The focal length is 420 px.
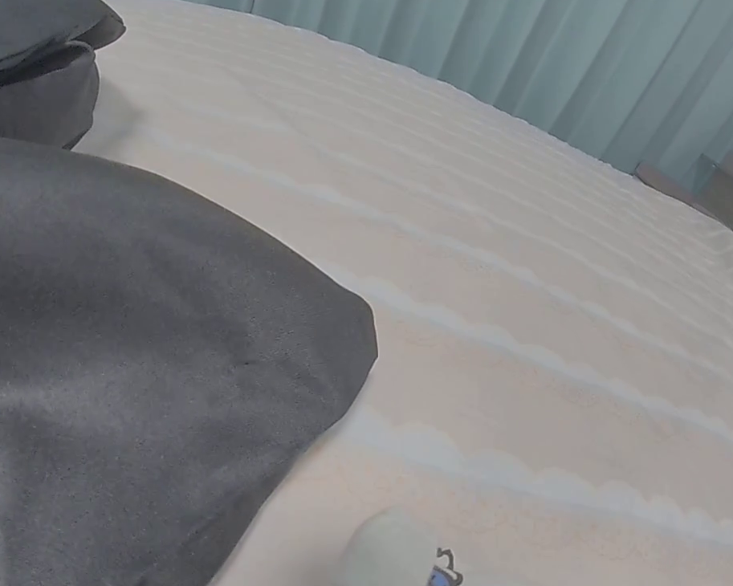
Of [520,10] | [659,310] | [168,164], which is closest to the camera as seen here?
[168,164]

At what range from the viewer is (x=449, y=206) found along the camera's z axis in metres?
0.31

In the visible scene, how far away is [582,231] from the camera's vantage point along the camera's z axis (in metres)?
0.40

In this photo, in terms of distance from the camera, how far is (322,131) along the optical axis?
34.9cm

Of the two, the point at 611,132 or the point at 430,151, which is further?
the point at 611,132

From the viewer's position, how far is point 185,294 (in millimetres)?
97

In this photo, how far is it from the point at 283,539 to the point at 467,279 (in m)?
0.17

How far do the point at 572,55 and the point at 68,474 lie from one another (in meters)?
1.40

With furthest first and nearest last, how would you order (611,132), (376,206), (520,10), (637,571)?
(611,132), (520,10), (376,206), (637,571)

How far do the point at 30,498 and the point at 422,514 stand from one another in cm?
10.2

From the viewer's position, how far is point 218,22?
0.69 m

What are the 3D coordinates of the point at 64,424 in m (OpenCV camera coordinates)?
(-0.066, 0.026, 0.076)

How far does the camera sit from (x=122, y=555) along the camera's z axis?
0.212ft

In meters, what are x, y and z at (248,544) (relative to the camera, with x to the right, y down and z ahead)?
(-0.032, 0.064, 0.094)

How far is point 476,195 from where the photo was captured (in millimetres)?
352

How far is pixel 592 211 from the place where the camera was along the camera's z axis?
1.587 ft

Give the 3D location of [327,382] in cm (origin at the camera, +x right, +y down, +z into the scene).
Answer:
(-1.1, 2.5, 11.4)

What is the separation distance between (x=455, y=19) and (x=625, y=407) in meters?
1.20

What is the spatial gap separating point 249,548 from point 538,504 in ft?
0.33

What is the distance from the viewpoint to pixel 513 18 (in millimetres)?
1032

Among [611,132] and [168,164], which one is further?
[611,132]

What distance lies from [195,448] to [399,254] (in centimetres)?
16.2

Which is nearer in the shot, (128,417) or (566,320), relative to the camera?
(128,417)
